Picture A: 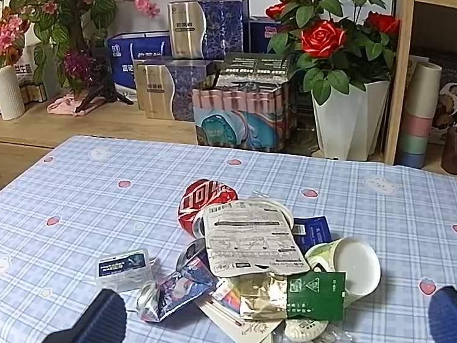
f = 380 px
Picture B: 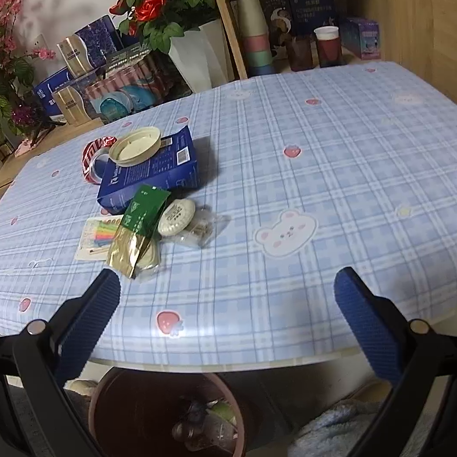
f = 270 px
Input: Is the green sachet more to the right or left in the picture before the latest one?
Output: right
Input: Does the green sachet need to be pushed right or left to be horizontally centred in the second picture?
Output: right
